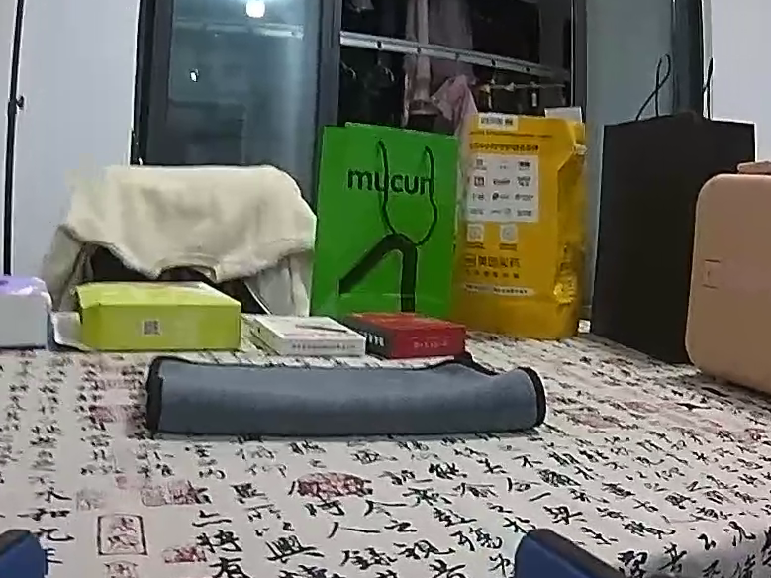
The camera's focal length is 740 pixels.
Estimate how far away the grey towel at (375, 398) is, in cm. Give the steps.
Real size: about 29.4 cm
Edges: (146, 397), (544, 399)
Apparent size = sqrt((544 - 146)^2 + (399 - 397)^2) = 398 px
Distance = focal length * real size / apparent size = 740 * 29.4 / 398 = 54.7 cm
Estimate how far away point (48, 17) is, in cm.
206.4
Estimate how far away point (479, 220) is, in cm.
99.5
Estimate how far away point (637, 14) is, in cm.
265.6
